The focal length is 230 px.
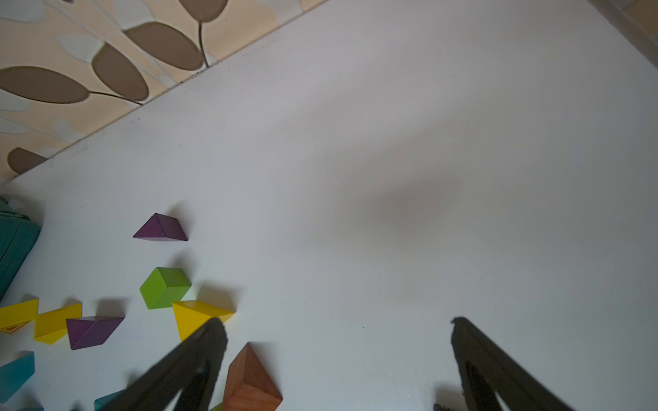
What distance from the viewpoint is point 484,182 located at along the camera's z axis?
212 millimetres

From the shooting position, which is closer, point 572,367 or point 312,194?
point 572,367

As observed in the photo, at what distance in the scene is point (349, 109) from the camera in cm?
28.1

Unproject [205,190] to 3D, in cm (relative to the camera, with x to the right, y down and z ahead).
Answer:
(-17.5, -1.4, 31.3)

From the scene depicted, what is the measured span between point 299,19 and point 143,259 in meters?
0.40

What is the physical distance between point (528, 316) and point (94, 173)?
63.0cm

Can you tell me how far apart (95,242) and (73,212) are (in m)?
0.10

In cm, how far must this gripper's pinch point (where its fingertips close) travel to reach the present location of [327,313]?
13.3

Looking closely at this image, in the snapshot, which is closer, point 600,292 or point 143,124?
point 600,292

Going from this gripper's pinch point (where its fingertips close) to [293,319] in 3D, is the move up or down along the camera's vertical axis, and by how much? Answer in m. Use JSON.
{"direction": "down", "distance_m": 0.058}

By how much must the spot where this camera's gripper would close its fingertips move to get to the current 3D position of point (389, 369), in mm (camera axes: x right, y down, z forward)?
(46, 80, 96)

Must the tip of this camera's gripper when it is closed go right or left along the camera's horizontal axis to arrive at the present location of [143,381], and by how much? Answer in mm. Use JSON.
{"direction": "left", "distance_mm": 54}

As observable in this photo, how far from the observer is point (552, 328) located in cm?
16.9

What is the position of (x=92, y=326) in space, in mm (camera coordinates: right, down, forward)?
(-282, 135, 268)

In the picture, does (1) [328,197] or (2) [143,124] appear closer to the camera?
(1) [328,197]

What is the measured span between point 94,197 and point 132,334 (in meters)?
0.24

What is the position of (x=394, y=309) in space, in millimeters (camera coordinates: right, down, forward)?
(53, 89, 203)

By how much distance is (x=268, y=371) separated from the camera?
0.22 meters

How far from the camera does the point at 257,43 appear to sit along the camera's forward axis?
378mm

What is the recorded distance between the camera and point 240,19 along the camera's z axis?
35.0cm

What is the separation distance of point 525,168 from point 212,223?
34.0 cm

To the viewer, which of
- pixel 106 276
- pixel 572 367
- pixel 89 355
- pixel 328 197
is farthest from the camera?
pixel 106 276

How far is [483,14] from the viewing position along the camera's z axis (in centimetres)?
26.5

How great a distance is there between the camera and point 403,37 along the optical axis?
289 mm

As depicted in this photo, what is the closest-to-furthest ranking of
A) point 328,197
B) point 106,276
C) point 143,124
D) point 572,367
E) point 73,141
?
point 572,367 < point 328,197 < point 106,276 < point 143,124 < point 73,141

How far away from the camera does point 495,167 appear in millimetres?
212

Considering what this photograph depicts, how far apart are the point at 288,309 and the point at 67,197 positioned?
0.48m
